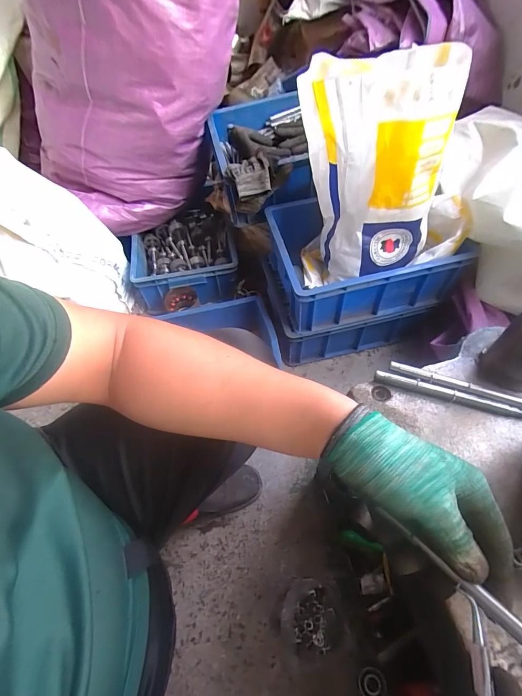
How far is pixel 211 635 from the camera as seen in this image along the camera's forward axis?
24.43 inches

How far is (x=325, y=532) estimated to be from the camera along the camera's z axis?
0.701m

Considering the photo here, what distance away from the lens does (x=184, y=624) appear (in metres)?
0.630

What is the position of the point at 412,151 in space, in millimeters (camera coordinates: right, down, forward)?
(243, -309, 582)

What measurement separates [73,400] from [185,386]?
0.118 m

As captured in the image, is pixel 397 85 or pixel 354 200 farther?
pixel 354 200

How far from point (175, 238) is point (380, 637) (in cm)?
108.0

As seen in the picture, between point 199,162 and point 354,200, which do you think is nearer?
point 354,200

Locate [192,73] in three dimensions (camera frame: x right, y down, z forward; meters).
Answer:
(-0.138, -0.547, 0.745)

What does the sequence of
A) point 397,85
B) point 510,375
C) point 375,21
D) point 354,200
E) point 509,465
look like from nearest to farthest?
point 509,465 < point 510,375 < point 397,85 < point 354,200 < point 375,21

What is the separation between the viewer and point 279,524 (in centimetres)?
72.0

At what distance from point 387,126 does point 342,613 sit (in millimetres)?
844

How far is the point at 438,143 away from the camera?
581 mm

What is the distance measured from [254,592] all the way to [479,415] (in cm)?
55.7

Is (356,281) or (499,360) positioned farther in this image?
(356,281)

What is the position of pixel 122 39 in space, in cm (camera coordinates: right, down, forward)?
(-26.0, -57.4, 70.0)

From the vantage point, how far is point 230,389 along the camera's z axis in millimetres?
308

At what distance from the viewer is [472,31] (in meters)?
0.797

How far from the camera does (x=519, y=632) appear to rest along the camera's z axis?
0.203m

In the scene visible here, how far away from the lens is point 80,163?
35.93 inches

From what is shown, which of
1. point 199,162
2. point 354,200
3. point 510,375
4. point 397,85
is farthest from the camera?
point 199,162

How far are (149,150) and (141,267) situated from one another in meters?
0.303

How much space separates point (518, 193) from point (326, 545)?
2.474 feet
